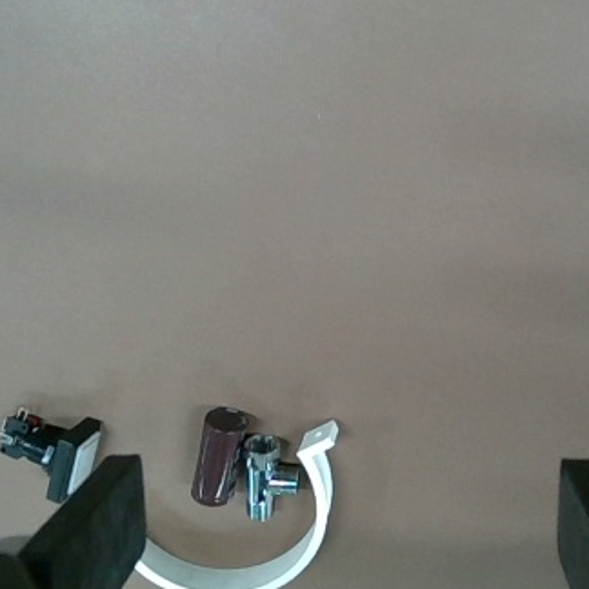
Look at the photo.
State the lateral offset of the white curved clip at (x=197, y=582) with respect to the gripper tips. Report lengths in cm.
13.5 cm to the left, roughly.
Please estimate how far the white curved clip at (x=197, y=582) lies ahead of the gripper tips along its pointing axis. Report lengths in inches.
The white curved clip at (x=197, y=582): 13.0 in.
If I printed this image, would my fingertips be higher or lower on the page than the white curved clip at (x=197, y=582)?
The fingertips are higher in the image.
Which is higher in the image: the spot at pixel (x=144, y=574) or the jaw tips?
In the image, the jaw tips appear higher than the spot at pixel (x=144, y=574).
